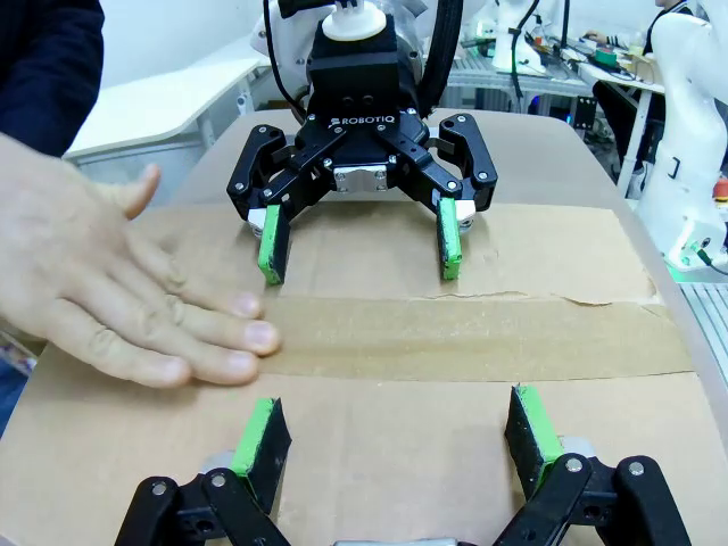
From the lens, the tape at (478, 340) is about 17.1 cm away.
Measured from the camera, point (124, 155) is 79.7 cm away.
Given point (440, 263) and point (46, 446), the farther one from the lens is point (440, 263).
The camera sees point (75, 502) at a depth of 11.5 cm.
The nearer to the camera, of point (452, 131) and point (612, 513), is point (612, 513).
